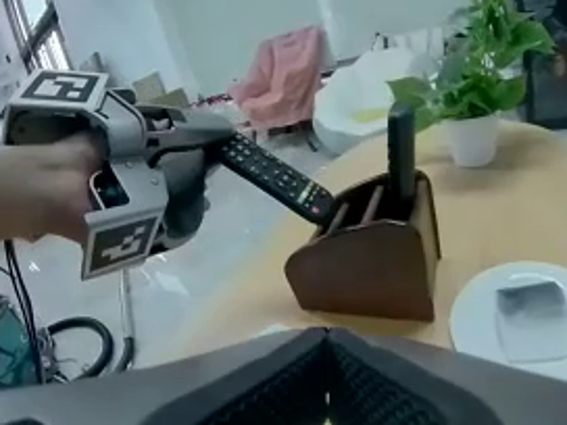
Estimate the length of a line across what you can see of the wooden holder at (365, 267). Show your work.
Physical size ~ 14.8 cm
Edges: (358, 315), (371, 180)
Apparent size = sqrt((371 - 358)**2 + (315 - 180)**2) = 136 px
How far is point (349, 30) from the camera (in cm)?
242.9
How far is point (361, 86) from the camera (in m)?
2.141
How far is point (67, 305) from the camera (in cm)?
127.6
